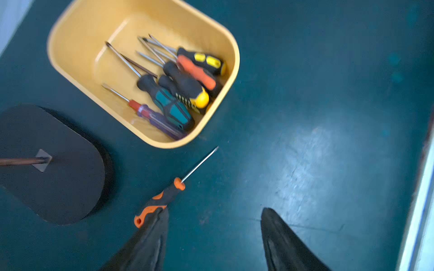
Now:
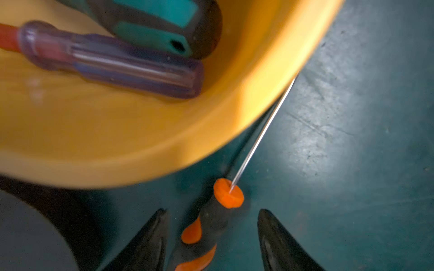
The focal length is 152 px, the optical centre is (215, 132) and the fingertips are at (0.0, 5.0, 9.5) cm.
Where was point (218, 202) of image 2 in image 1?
[174, 185]
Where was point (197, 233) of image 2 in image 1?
[160, 196]
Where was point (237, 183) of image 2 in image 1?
[183, 181]
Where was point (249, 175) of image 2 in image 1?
[189, 180]
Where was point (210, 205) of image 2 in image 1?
[170, 186]
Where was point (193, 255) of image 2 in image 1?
[155, 203]
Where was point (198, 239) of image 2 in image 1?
[159, 198]
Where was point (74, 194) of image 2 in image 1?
[110, 155]
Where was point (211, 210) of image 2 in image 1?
[170, 188]
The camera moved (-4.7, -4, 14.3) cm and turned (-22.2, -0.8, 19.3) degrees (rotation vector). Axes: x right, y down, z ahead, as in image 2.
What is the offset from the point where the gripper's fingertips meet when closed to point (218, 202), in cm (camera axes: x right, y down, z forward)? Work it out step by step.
In image 1: (174, 185)
Lens distortion: small
With the camera's turn undone = (174, 185) rotated by (22.2, 0.8, -19.3) degrees = (188, 134)
Parallax in y = 134 - 202 = -68 px
Pixels from centre = 134 - 132 = 2 px
Depth = (focal length · move down - pixels from centre · move ahead) / parallax = (152 · (-4) - 2 · 14.3) / (-68) = (-608 - 28.6) / (-68) = -636.6 / (-68) = 9.4 cm
Right of the camera ≈ 0.2 cm
Down from the camera ≈ 4.0 cm
Offset = (right, down, depth) - fingertips = (0.2, 4.0, 9.4) - (0.0, 5.0, 9.5) = (0.2, -1.0, -0.1) cm
Is that point where the fingertips would close? yes
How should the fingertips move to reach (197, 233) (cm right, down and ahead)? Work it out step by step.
In image 1: (160, 196)
Lens distortion: small
With the camera's turn undone = (160, 196) rotated by (22.2, 0.8, -19.3) degrees = (180, 147)
Parallax in y = 147 - 233 = -86 px
Pixels from centre = 147 - 132 = 15 px
Depth = (focal length · move down - pixels from centre · move ahead) / parallax = (152 · (-4) - 15 · 14.3) / (-86) = (-608 - 214.5) / (-86) = -822.5 / (-86) = 9.6 cm
Right of the camera ≈ -1.1 cm
Down from the camera ≈ 6.0 cm
Offset = (right, down, depth) - fingertips = (-1.1, 6.0, 9.6) - (0.0, 5.0, 9.5) = (-1.1, 1.0, 0.1) cm
Is that point where the fingertips would close? yes
